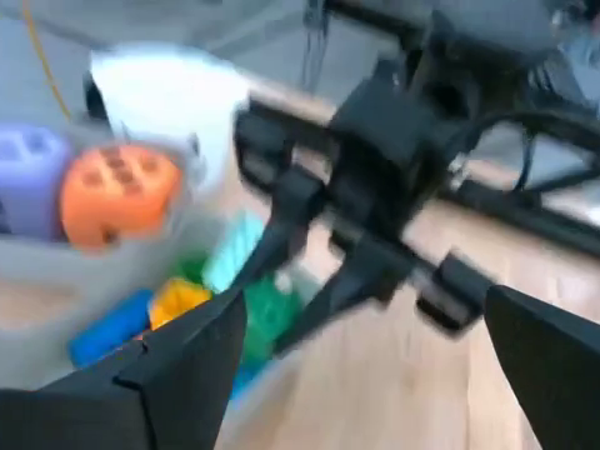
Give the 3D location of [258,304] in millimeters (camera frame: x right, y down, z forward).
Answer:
(-29, 56, 286)

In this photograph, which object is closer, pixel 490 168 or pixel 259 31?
pixel 490 168

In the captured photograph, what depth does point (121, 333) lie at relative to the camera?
0.960 feet

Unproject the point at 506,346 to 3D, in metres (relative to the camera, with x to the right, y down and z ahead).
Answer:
(0.049, 0.029, 0.092)

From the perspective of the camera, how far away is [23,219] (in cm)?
34.5

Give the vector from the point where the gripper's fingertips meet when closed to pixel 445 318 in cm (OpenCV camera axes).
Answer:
(6.3, 3.1, 10.9)

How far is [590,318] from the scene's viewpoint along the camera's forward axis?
1.436ft

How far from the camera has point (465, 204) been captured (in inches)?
21.88

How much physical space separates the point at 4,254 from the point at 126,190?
0.332ft

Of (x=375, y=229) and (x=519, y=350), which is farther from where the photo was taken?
(x=375, y=229)

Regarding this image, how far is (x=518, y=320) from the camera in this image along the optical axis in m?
0.087

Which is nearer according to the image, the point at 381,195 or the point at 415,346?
the point at 381,195

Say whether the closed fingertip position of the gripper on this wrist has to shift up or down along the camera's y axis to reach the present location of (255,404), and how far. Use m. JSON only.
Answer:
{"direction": "down", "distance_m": 0.111}

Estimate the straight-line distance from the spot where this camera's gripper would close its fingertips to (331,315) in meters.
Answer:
0.112

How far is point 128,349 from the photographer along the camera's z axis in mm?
73

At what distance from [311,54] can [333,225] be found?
0.975 meters

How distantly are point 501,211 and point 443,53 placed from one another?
1.319ft

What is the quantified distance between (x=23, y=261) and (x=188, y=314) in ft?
1.000

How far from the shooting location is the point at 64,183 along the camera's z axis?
346 millimetres

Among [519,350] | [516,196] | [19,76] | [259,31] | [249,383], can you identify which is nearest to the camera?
[519,350]

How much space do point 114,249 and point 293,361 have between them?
0.161 m

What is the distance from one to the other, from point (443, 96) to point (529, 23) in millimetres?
55

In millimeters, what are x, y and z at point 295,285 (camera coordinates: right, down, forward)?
(-3, 46, 310)

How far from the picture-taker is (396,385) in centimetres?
33.7

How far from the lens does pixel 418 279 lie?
0.209m

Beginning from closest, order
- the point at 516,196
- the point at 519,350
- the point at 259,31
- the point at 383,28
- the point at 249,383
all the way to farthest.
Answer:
the point at 519,350
the point at 249,383
the point at 516,196
the point at 383,28
the point at 259,31

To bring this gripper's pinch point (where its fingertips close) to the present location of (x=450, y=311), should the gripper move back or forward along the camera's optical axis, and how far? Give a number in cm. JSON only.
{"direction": "forward", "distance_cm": 9.7}
